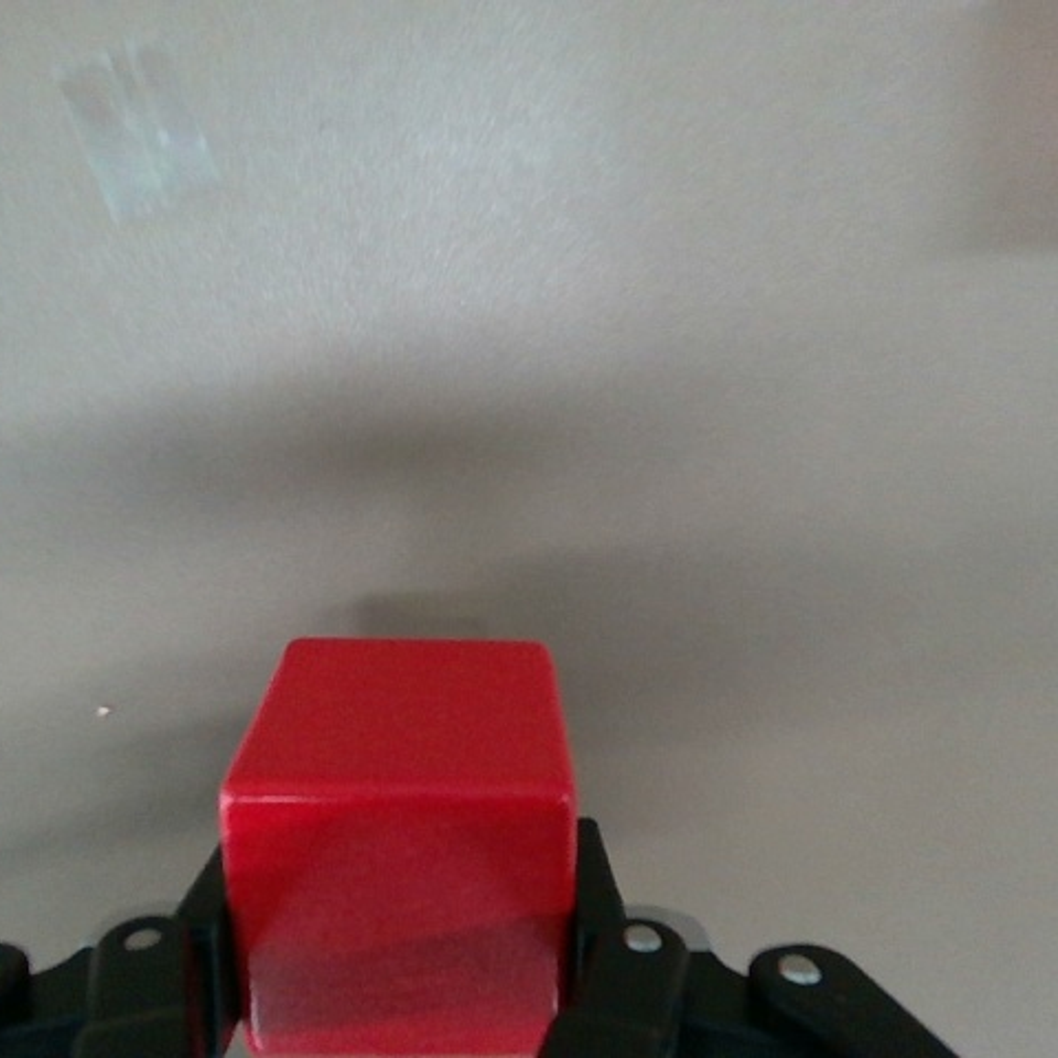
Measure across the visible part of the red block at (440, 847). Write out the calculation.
Actual size ~ 5.1 cm
Edge pixels: (223, 847), (574, 847)
Apparent size = 574 - 223 = 351 px
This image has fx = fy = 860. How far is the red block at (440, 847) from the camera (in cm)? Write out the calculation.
Distance from the camera = focal length * actual size / apparent size = 860 * 5.1 / 351 = 12.5 cm
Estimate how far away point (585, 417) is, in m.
0.196
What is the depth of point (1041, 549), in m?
0.216
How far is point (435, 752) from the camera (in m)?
0.130
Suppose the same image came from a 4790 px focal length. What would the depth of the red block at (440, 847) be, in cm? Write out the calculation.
Distance from the camera = focal length * actual size / apparent size = 4790 * 5.1 / 351 = 69.6 cm
